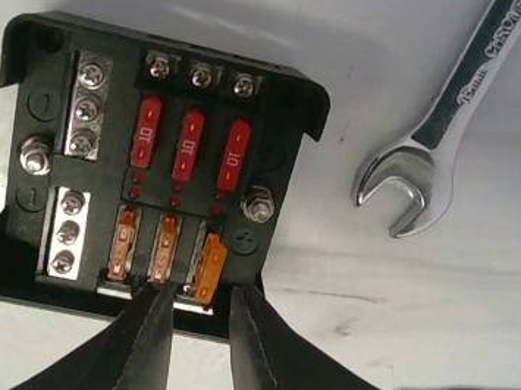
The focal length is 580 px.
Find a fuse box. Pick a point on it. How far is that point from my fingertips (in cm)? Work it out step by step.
Where the fingertips would meet: pixel (189, 296), depth ~ 14.9 cm
Fuse box: pixel (156, 145), depth ~ 16.2 cm
Ahead = object depth - fingertip depth = 16.2 - 14.9 = 1.3 cm
Right of the fingertips ~ -1.0 cm
Down from the fingertips ~ -4.1 cm
Straight-line distance = sqrt(ahead**2 + right**2 + down**2) = sqrt(1.3**2 + (-1.0)**2 + (-4.1)**2) = 4.4 cm
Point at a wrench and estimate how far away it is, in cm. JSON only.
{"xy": [417, 163], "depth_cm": 18.9}
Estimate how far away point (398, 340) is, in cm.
22.1
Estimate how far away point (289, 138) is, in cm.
16.5
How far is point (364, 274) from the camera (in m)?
0.210
